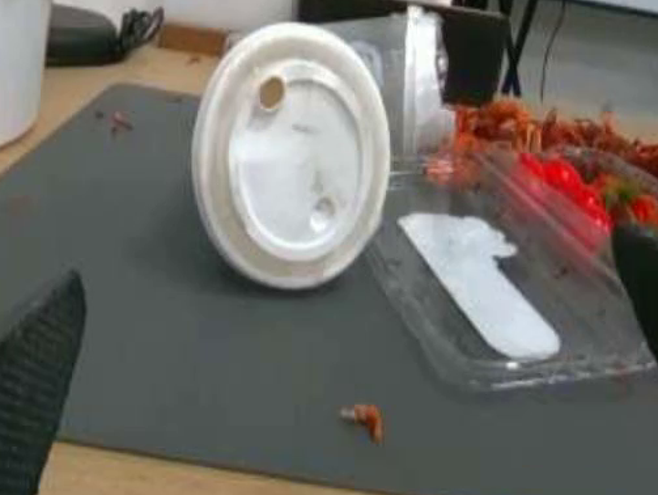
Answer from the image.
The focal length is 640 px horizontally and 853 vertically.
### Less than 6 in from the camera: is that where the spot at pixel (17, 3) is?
no

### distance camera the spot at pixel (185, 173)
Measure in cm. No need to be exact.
Its depth is about 40 cm.

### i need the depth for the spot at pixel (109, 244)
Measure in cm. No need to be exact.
Maybe 30 cm.

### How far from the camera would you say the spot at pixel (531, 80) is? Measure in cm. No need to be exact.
Roughly 267 cm.

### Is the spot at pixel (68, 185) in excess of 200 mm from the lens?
yes

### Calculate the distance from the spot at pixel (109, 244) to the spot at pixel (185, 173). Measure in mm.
Roughly 99 mm in a straight line.

